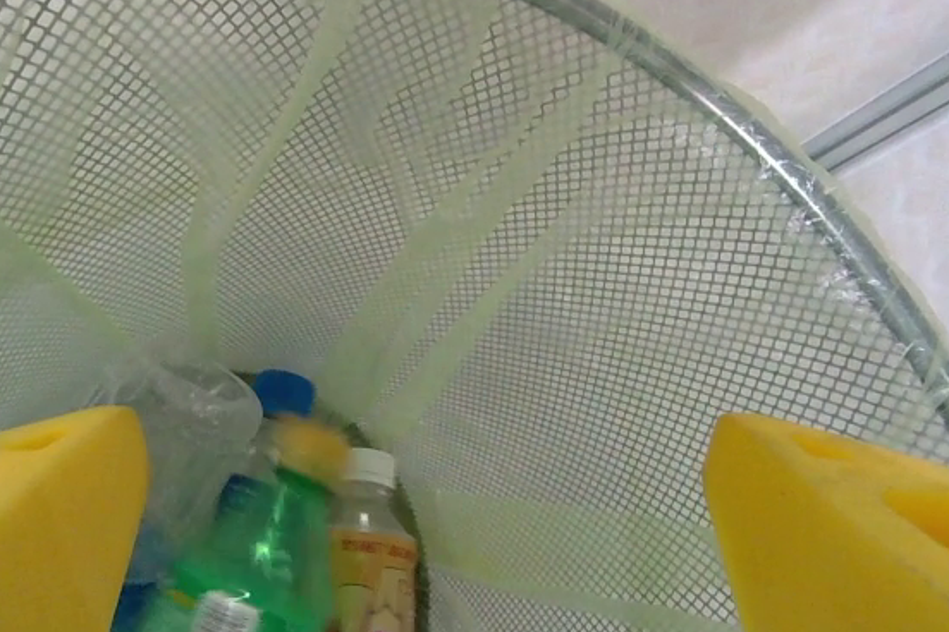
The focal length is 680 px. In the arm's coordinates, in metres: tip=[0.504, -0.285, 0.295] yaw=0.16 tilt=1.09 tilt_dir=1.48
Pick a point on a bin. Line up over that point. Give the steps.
Bin: at (645, 59)
Spot straight below the gripper: (189, 550)
Error right in the image ≈ 0.056 m
Error up in the image ≈ 0.095 m
Image right, in the arm's axes = (cos(yaw), sin(yaw)) = (cos(0.16), sin(0.16)) = (0.987, 0.159)
Image up, in the arm's axes = (-sin(yaw), cos(yaw)) = (-0.159, 0.987)
Move = error right × image right + error up × image up = 0.056 × (0.987, 0.159) + 0.095 × (-0.159, 0.987) = (0.040, 0.103) m
New position = tip + move = (0.504, -0.285) + (0.040, 0.103) = (0.544, -0.182) m
Length of the move = √(0.040² + 0.103²) = 0.110 m
Already lined up (within 0.02 m)? 0.110 ≥ 0.02, so no
